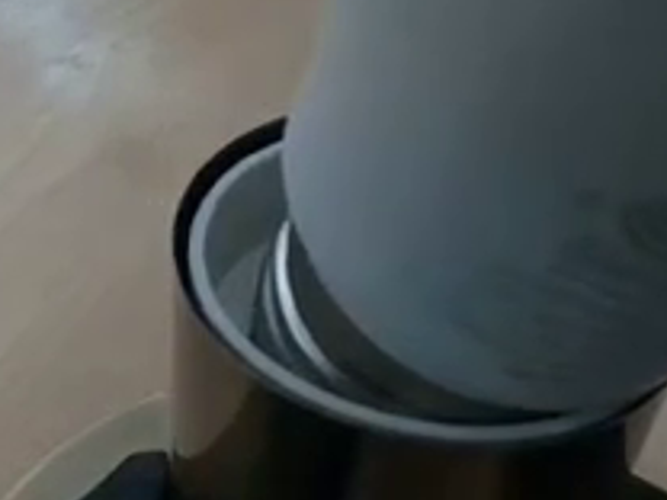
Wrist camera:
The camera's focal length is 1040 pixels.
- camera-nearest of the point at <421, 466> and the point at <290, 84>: the point at <421, 466>
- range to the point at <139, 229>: 21.9cm
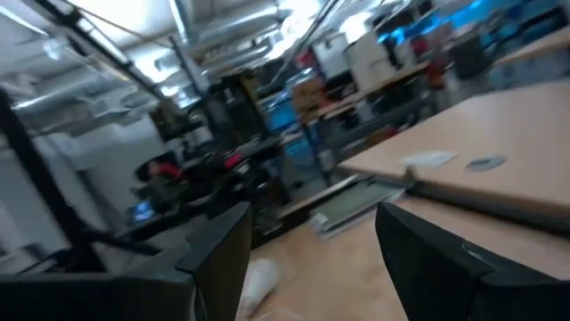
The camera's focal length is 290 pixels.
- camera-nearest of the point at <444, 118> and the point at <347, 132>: the point at <444, 118>
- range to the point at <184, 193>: 58.2cm
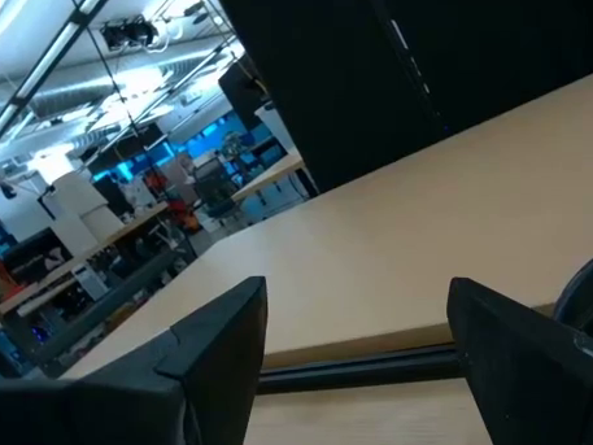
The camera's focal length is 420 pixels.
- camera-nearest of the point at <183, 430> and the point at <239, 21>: the point at <183, 430>
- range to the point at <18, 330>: 245.7cm
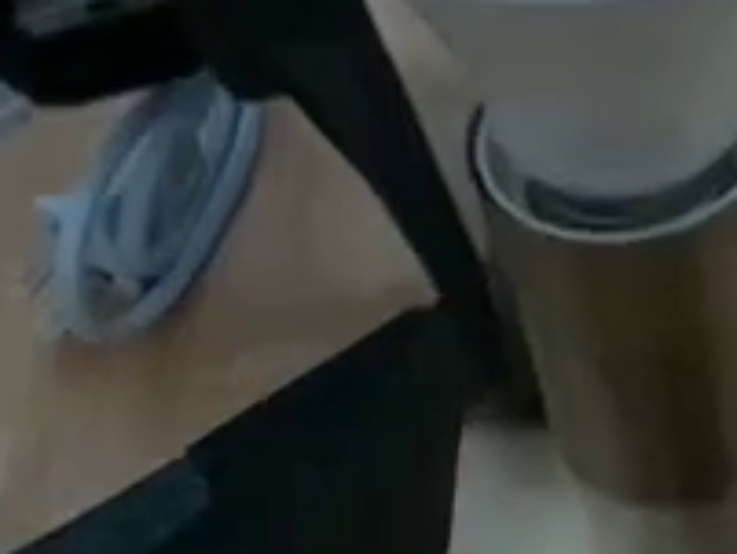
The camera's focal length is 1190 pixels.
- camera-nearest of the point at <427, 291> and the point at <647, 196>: the point at <647, 196>
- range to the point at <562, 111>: 12.3cm
